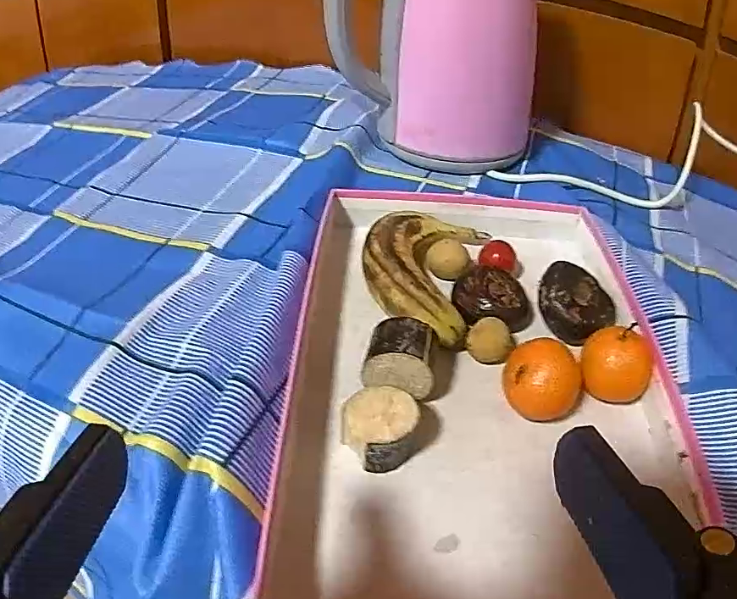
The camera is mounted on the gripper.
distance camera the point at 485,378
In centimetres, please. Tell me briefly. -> Along the camera's viewing axis, the point at 485,378 is 26.5 centimetres out.
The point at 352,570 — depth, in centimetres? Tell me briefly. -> From the lens, the point at 352,570 is about 18.5 centimetres away.
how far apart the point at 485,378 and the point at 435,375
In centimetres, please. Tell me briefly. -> The point at 485,378 and the point at 435,375 are 2.6 centimetres apart.
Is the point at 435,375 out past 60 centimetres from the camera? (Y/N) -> N
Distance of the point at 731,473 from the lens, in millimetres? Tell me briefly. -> From the lens, the point at 731,473 is about 213 millimetres away.
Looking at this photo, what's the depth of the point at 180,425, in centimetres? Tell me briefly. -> From the lens, the point at 180,425 is about 22.5 centimetres away.
